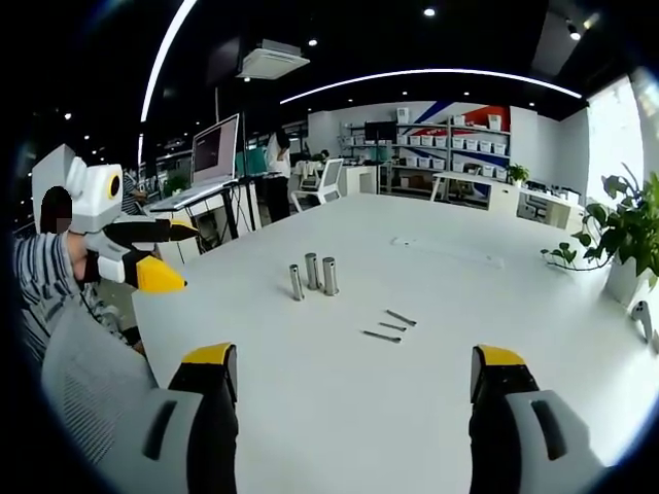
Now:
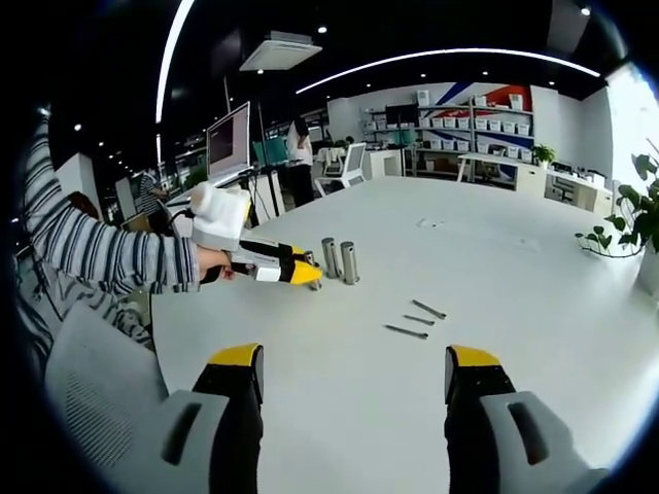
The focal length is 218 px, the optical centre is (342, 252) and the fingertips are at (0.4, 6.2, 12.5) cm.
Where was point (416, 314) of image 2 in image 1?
[390, 321]
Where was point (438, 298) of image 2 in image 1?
[409, 307]
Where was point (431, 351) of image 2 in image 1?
[405, 354]
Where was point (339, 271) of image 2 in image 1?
[319, 283]
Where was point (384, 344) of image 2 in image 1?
[360, 348]
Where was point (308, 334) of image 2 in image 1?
[292, 339]
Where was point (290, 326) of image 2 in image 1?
[275, 331]
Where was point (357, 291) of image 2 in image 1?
[337, 302]
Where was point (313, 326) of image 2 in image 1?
[297, 331]
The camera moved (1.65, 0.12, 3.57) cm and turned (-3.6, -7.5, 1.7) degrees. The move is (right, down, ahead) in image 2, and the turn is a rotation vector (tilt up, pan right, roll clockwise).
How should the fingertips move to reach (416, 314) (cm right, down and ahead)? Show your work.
Same point in image 1: (390, 321)
Lens distortion: small
Without the rotation = (390, 321) rotated by (3.6, 7.5, -1.7) degrees = (422, 307)
Shift in y = 307 - 314 = -7 px, too small to triangulate
Depth by eye ≈ 25.8 cm
Right of the camera ≈ 9.3 cm
Down from the camera ≈ 7.9 cm
Offset = (right, down, depth) - fingertips = (9.3, 7.9, 25.8) - (0.4, 6.2, 12.5) = (8.9, 1.7, 13.3) cm
Between the fingers? no
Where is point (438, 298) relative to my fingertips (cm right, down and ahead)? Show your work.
Same point in image 1: (409, 307)
Lens distortion: small
Without the rotation = (409, 307) rotated by (3.6, 7.5, -1.7) degrees = (442, 293)
Shift in y = 293 - 298 = -5 px, too small to triangulate
Depth by eye ≈ 27.4 cm
Right of the camera ≈ 13.0 cm
Down from the camera ≈ 6.4 cm
Offset = (right, down, depth) - fingertips = (13.0, 6.4, 27.4) - (0.4, 6.2, 12.5) = (12.6, 0.2, 14.9) cm
Between the fingers? no
